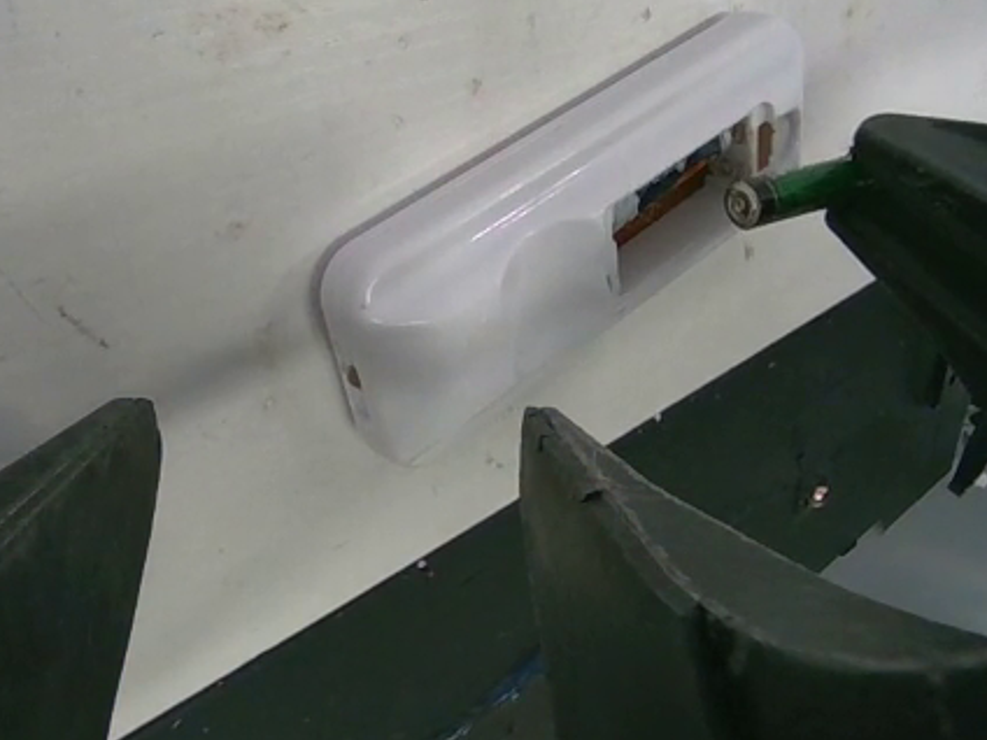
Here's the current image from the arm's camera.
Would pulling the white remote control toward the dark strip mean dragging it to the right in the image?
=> Yes
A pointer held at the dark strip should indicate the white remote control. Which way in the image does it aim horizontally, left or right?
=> Left
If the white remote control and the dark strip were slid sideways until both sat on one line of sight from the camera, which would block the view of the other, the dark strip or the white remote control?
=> The white remote control
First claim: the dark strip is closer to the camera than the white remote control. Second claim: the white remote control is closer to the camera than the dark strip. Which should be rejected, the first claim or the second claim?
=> The first claim
